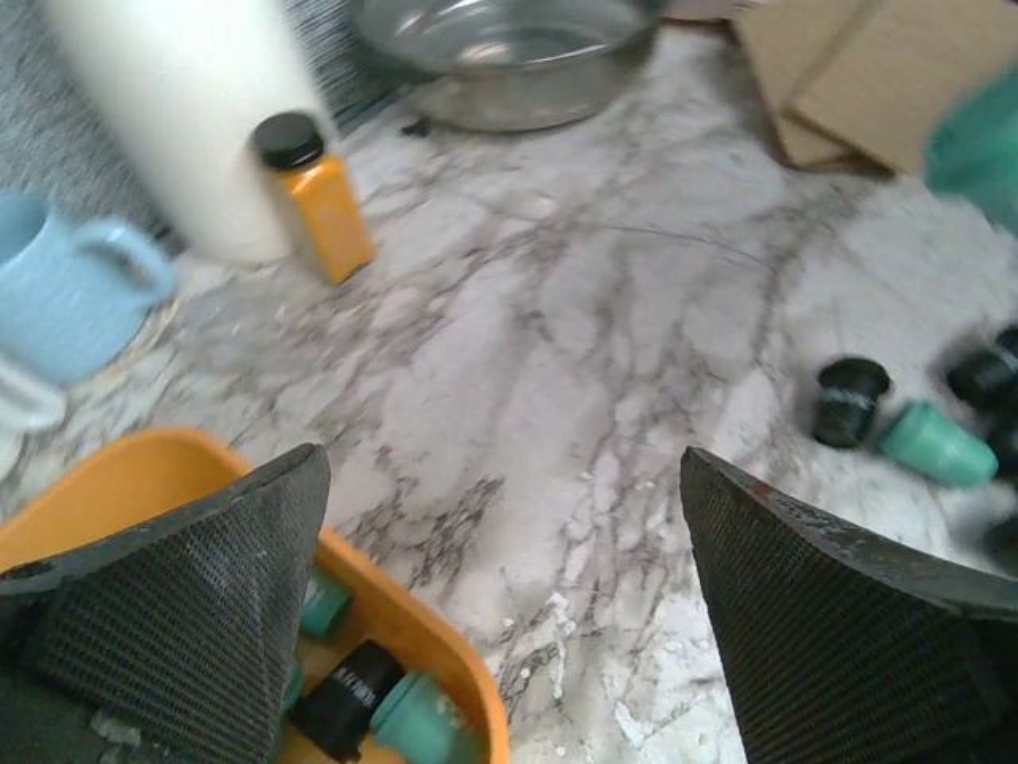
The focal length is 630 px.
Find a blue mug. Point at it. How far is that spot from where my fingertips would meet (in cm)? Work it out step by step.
Where the fingertips would meet: at (482, 459), depth ~ 15.0 cm
Blue mug: at (80, 287), depth ~ 37.3 cm
Ahead = object depth - fingertip depth = 37.3 - 15.0 = 22.3 cm
Right of the fingertips ~ -25.3 cm
Down from the fingertips ~ -7.7 cm
Distance = sqrt(ahead**2 + right**2 + down**2) = sqrt(22.3**2 + (-25.3)**2 + (-7.7)**2) = 34.6 cm
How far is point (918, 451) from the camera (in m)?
0.294
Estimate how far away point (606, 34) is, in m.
0.565
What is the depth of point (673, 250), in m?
0.421
